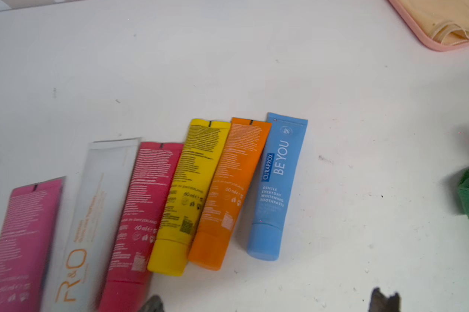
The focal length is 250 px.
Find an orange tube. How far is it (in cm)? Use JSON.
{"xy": [248, 132], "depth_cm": 26.7}
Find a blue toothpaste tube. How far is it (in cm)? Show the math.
Position in the image: (283, 146)
Edge pixels: (259, 258), (288, 116)
Apparent span = sqrt((288 - 259)^2 + (258 - 116)^2) = 145 px
Actual span: about 14.9 cm
Distance = focal length * actual span / apparent span = 250 * 14.9 / 145 = 25.7 cm
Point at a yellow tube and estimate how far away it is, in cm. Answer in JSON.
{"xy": [206, 137], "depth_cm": 26.4}
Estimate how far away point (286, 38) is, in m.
0.345
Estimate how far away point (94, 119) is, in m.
0.277
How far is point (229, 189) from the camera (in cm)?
23.1
